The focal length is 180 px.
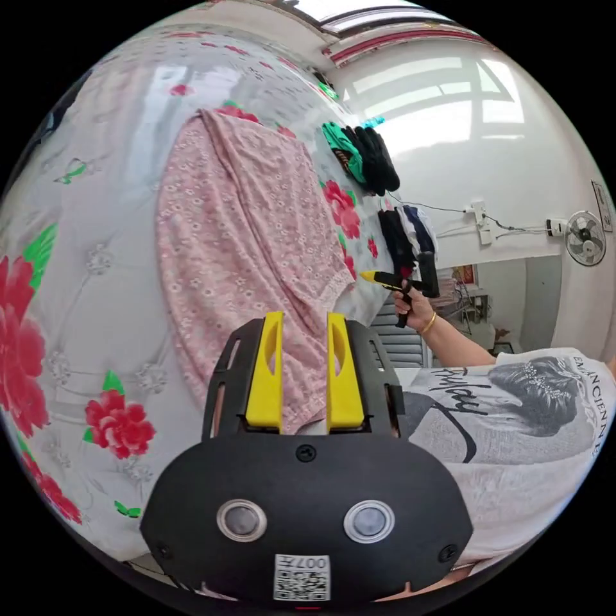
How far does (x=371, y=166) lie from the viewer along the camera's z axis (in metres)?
0.598

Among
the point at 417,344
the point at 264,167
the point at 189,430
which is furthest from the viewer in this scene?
the point at 417,344

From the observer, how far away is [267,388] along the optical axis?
0.072 m

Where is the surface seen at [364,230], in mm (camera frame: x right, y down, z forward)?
(219, -338, 680)

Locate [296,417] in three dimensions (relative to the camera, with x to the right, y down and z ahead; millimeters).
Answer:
(-27, 180, 280)

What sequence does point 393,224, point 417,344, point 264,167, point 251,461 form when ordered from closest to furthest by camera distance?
point 251,461
point 264,167
point 393,224
point 417,344

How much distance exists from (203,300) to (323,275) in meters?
0.247

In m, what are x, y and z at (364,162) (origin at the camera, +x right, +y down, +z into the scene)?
(0.221, -0.635, 0.582)

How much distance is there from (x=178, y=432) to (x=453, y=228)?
77.79 inches

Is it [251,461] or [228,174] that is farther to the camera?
[228,174]

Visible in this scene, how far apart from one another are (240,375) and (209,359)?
0.151 m

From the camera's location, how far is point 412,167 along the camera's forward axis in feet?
3.918

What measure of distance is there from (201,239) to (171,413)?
0.744 ft

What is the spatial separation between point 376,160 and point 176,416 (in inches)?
38.23

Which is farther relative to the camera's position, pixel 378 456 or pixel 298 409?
pixel 298 409

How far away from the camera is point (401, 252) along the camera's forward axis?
2.837 feet

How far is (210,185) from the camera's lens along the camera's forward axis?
225 millimetres

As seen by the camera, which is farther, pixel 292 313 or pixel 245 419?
pixel 292 313

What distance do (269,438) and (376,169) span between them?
3.042 feet

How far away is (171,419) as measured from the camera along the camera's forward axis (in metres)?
0.142

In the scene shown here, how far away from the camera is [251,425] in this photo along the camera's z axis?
0.060m

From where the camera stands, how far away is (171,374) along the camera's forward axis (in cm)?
15.5

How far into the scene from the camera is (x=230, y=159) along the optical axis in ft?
0.817
